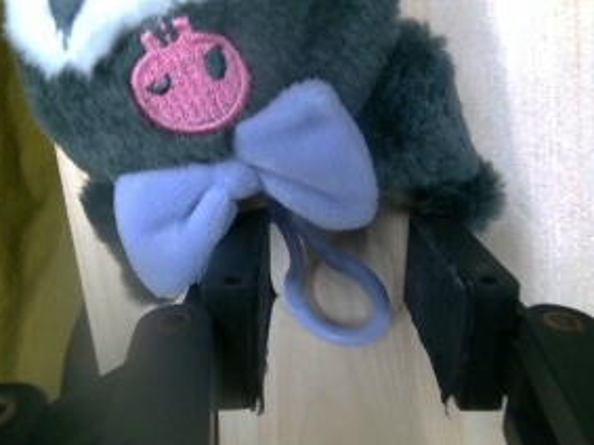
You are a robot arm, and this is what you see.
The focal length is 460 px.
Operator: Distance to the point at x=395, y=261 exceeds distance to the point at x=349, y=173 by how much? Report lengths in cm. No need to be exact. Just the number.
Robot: 3
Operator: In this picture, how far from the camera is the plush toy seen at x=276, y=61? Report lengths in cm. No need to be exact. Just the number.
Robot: 8
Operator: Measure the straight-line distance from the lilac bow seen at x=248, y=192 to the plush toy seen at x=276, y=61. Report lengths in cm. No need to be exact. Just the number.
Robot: 3
